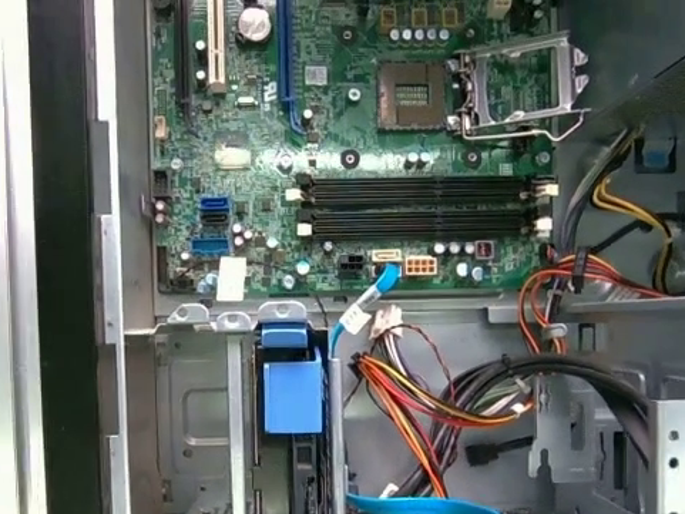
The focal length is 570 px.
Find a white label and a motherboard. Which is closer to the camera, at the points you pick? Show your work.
White label: pixel (232, 266), depth ≈ 28.9 cm
Motherboard: pixel (318, 153), depth ≈ 34.5 cm
Depths: 28.9 < 34.5
Closer: white label
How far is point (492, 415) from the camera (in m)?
0.325
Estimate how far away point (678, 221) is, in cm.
35.4
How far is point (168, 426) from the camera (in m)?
0.363
